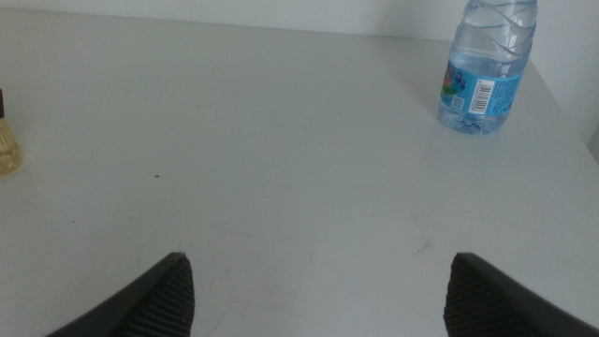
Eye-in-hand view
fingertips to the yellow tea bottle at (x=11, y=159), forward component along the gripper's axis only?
0.234 metres
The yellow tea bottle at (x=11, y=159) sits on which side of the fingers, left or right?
left
